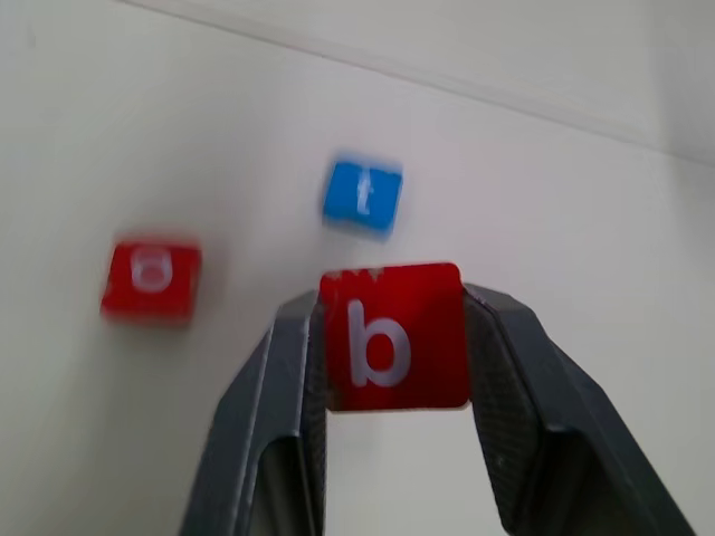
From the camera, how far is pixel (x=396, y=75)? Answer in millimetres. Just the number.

228

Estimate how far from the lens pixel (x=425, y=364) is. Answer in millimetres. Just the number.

96

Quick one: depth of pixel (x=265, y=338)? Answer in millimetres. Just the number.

74

